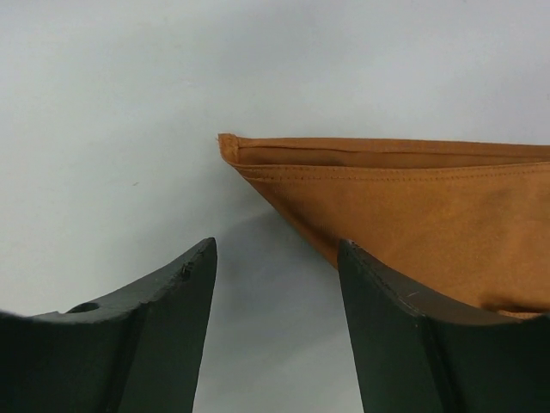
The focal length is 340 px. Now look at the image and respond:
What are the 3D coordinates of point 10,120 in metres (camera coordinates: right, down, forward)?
(-0.117, -0.039, 0.145)

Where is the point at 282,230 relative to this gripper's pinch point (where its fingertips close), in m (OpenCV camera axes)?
(0.003, -0.006, 0.021)

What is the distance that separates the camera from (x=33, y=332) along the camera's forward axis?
43 mm

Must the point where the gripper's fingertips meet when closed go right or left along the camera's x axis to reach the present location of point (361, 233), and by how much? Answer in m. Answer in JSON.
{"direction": "right", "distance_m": 0.045}

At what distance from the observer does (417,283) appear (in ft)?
0.313

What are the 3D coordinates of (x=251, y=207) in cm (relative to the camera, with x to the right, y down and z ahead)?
(-1.4, -0.1, 16.8)

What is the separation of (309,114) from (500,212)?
0.438 feet

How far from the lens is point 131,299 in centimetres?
8.3

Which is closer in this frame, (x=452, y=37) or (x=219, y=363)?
(x=219, y=363)

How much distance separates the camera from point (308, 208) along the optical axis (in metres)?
0.171

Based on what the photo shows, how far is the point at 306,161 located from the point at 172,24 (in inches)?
3.83

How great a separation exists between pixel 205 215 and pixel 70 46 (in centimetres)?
10.1

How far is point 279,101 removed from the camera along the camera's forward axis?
0.179m

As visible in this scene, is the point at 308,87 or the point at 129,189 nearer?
the point at 129,189

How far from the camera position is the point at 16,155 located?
144mm

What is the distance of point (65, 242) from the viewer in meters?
0.145

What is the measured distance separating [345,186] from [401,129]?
54 mm

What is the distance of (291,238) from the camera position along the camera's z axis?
17.1 cm

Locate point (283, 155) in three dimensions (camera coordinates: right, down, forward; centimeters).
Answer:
(0.2, -2.8, 17.3)

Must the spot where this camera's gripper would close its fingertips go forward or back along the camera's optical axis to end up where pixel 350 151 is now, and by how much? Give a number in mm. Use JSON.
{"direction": "forward", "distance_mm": 34}

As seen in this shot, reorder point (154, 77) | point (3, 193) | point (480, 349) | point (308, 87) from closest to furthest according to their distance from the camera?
point (480, 349) < point (3, 193) < point (154, 77) < point (308, 87)

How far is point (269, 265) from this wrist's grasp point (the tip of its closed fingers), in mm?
21

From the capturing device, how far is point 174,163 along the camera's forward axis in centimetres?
16.1

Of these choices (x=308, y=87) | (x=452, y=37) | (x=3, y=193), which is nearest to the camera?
(x=3, y=193)

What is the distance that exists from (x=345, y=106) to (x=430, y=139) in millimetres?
58

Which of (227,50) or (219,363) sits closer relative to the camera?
(219,363)

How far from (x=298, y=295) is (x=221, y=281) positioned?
0.039m
